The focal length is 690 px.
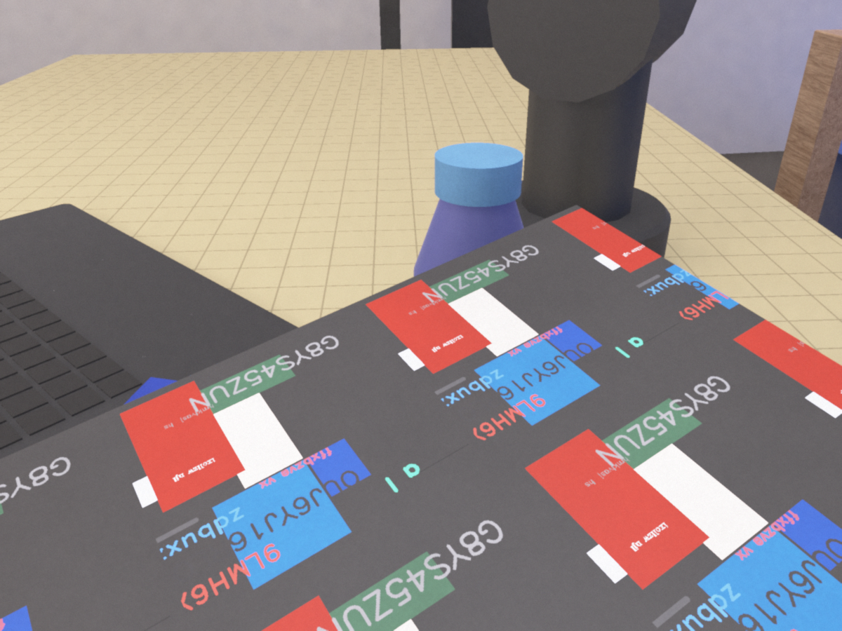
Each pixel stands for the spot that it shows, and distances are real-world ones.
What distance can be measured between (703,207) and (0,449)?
20.81 inches

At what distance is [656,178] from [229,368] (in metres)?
0.583

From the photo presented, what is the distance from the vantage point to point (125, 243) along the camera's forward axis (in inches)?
19.64

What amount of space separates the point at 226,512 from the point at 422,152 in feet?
2.113

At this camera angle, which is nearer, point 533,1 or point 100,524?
point 100,524

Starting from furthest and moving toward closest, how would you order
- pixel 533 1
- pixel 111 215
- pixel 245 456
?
pixel 111 215
pixel 533 1
pixel 245 456

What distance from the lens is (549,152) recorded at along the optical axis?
44.9 cm

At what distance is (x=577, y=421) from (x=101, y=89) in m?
1.087

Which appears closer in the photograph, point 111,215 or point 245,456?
point 245,456

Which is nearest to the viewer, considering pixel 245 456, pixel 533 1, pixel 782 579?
pixel 782 579

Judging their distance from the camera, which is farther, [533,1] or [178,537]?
[533,1]

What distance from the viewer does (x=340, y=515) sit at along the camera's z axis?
12.0 cm

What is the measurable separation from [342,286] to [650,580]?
1.216ft

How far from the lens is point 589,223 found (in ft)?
0.606

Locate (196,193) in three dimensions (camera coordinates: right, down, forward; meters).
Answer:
(-0.203, -0.111, 0.627)

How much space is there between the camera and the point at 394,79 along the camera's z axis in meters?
1.071

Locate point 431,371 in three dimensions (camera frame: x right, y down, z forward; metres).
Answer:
(0.002, 0.012, 0.146)

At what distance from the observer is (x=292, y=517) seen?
0.121 metres

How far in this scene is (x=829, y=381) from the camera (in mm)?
138

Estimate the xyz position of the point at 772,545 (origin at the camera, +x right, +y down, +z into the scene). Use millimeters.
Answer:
(57, 37, 112)

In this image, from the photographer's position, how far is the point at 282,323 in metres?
0.397

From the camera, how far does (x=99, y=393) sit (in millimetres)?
339
